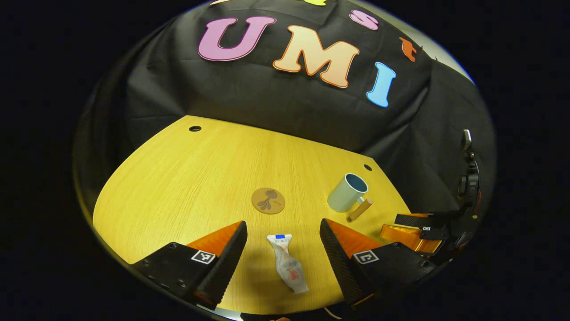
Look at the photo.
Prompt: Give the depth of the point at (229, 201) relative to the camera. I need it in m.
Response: About 0.29 metres.

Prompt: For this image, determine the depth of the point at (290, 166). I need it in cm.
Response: About 47 centimetres.

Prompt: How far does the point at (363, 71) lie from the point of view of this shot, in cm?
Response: 47 centimetres or so.

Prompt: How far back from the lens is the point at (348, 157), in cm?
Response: The point at (348, 157) sits about 69 centimetres away.

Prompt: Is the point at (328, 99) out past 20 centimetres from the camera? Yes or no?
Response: Yes.

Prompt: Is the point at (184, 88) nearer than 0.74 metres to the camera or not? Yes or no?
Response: Yes.

